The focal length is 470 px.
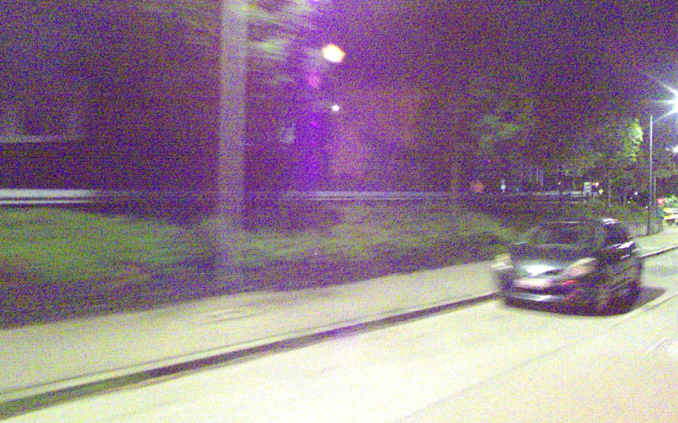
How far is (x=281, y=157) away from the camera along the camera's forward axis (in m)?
26.3

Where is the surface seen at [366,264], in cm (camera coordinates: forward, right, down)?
(1103, 63, 117)

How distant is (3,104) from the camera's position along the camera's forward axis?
53.0ft

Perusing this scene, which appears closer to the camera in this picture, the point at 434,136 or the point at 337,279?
the point at 337,279

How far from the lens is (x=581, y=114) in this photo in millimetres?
22893

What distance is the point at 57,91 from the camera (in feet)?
56.1

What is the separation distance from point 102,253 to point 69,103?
12261 millimetres

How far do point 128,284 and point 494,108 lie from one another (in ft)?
41.4

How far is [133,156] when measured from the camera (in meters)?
18.9

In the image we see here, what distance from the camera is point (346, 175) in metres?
26.5

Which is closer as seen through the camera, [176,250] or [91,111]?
[176,250]

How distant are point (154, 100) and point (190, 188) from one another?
325cm

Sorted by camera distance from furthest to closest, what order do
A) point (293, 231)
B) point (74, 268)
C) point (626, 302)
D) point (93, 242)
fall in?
point (293, 231) → point (626, 302) → point (93, 242) → point (74, 268)

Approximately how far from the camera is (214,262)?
8845 mm

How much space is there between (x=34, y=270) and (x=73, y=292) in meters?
0.76

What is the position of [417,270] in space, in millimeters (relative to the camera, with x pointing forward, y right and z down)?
(11423, 1879, 1351)

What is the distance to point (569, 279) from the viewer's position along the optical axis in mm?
7416

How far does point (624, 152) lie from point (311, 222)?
111 feet

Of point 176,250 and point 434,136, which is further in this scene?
point 434,136

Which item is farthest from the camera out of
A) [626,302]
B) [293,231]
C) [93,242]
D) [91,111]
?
[91,111]

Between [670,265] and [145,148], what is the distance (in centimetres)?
1881

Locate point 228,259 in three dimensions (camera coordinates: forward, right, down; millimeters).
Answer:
(8153, -1939, 805)

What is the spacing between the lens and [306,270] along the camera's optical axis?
31.5ft
